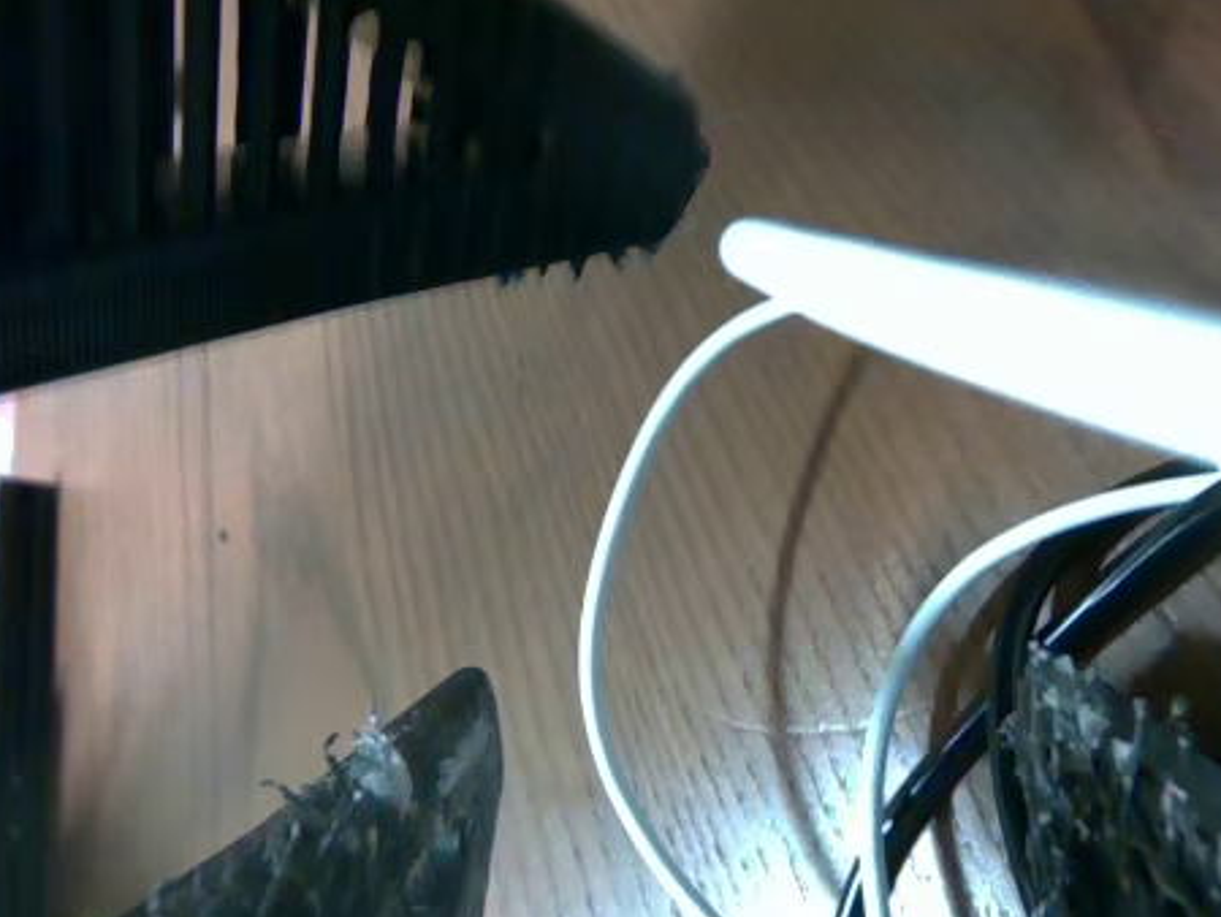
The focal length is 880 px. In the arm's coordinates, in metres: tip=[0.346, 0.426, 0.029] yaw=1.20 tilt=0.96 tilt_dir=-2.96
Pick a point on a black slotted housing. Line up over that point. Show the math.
Black slotted housing: pixel (120, 259)
Where the gripper would land: (875, 758)
Error right in the image ≈ -0.014 m
Error up in the image ≈ 0.036 m
Image right, in the arm's axes = (cos(yaw), sin(yaw)) = (cos(1.20), sin(1.20)) = (0.362, 0.932)
Image up, in the arm's axes = (-sin(yaw), cos(yaw)) = (-0.932, 0.362)
Move = error right * image right + error up * image up = -0.014 * (0.362, 0.932) + 0.036 * (-0.932, 0.362) = (-0.039, 0.000) m
Target = tip + move = (0.346, 0.426) + (-0.039, 0.000) = (0.307, 0.426) m
Length of the move = sqrt((-0.039)^2 + 0.000^2) = 0.039 m
Lined up already (within 0.02 m)? 0.039 >= 0.02, so no
